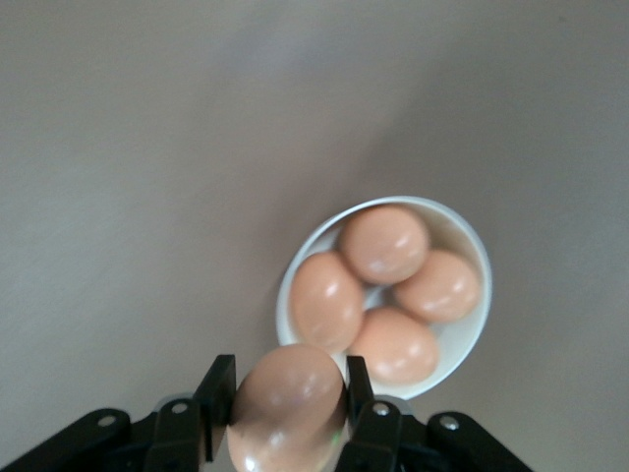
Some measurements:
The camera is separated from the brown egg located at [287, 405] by 13cm.
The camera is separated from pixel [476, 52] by 23cm.
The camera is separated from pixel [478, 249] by 21cm.
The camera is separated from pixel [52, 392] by 23cm.
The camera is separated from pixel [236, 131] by 21cm.
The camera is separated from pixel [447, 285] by 20cm.
